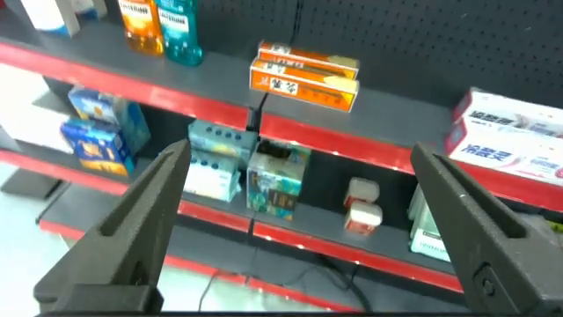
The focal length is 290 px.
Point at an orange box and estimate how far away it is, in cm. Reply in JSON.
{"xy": [274, 52], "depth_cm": 52.4}
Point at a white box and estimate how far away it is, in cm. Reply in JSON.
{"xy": [501, 148], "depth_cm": 42.7}
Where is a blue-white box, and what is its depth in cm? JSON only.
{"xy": [98, 106], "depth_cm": 73.5}
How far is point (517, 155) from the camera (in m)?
0.43
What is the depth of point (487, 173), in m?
0.46
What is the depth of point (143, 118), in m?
0.85
